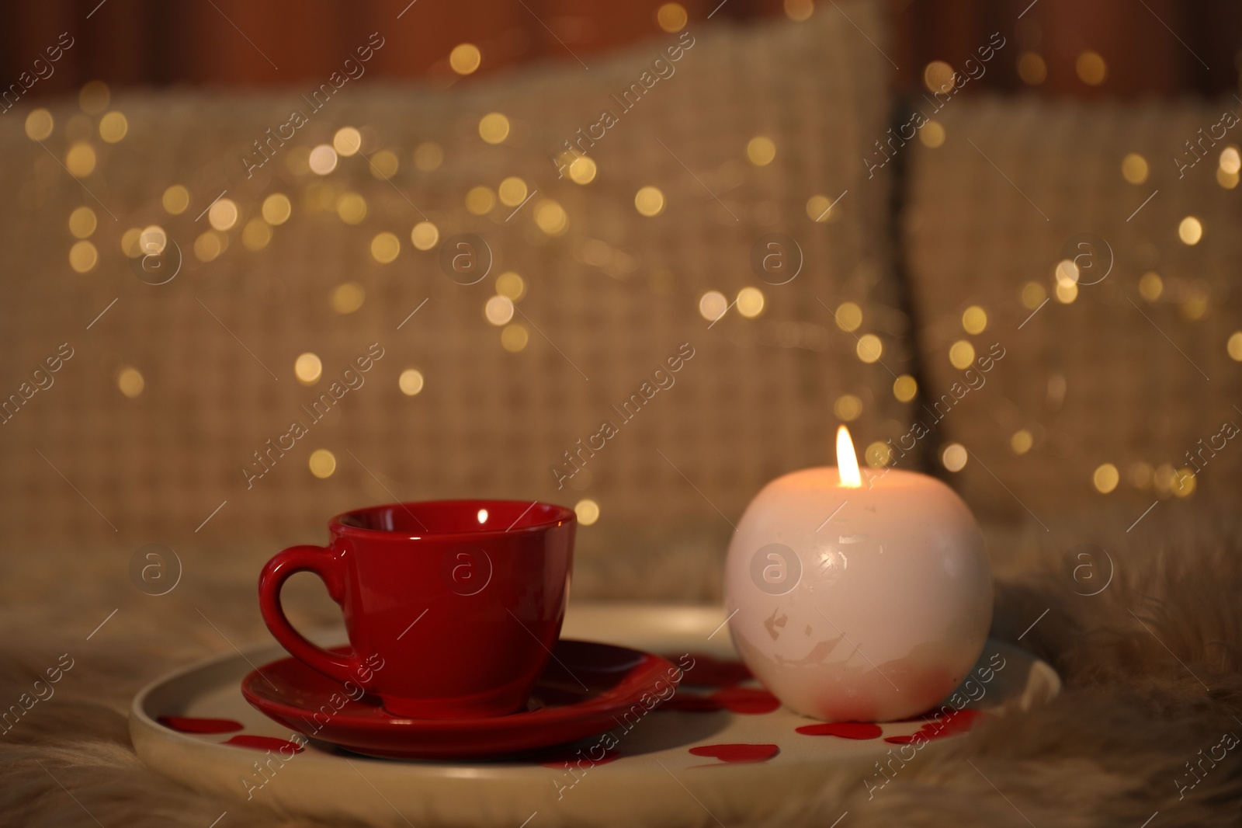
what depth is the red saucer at 425 millimetres.
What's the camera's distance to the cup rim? 505 millimetres.
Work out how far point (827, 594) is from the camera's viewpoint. 474 millimetres.
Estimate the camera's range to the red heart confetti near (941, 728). 466 millimetres.
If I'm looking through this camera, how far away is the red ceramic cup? 454 millimetres.
